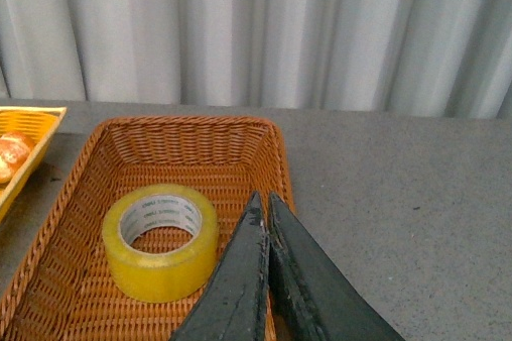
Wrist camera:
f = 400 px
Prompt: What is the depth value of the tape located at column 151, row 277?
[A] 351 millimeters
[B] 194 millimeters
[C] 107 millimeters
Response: A

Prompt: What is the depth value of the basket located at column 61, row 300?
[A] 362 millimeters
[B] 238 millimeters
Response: A

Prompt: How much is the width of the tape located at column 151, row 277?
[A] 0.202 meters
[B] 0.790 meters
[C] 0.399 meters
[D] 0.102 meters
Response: D

